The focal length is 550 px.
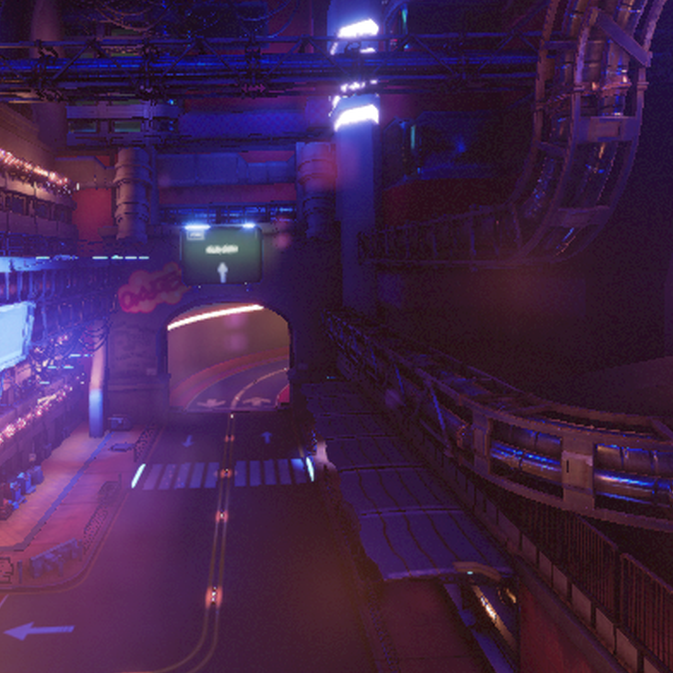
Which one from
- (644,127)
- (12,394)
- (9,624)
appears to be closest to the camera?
(9,624)

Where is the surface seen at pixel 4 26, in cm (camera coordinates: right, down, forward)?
(-2926, -2732, 4203)

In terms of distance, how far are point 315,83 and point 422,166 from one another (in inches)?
733

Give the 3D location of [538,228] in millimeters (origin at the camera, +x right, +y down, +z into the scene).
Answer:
(6795, -3841, 19673)

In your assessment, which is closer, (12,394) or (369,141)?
(12,394)

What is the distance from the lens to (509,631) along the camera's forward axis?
65.2 feet

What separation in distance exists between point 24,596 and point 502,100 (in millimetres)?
44397

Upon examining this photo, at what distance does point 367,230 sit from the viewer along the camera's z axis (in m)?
49.6

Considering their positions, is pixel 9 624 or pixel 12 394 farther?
pixel 12 394

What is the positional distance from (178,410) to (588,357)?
37.1 m

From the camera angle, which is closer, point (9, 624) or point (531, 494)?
point (531, 494)

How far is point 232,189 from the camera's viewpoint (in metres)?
51.4

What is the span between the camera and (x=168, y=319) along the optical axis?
52.7m

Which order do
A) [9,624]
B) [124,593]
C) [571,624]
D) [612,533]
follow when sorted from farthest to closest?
[124,593]
[9,624]
[612,533]
[571,624]

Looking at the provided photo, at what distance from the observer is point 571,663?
53.2 ft

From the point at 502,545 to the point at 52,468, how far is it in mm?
33776

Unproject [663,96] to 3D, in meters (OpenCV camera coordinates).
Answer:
(18.80, -14.21, 33.48)

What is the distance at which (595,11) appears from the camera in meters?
15.8

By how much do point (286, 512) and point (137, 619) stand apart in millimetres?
11785

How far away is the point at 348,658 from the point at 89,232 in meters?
42.4

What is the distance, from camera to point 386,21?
44165 mm

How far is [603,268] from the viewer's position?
34.4 m

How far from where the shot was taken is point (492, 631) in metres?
23.3
